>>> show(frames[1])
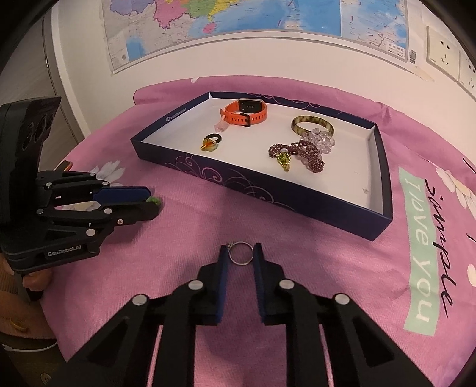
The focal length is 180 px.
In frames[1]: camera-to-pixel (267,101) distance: 26.1 centimeters
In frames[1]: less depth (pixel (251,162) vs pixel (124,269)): pixel (124,269)
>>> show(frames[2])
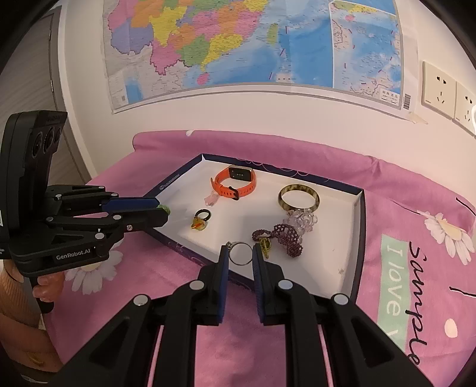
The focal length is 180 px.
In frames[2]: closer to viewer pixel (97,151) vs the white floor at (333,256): the white floor at (333,256)
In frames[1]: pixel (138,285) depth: 11.6 centimeters
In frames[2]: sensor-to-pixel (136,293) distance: 16.9 centimeters
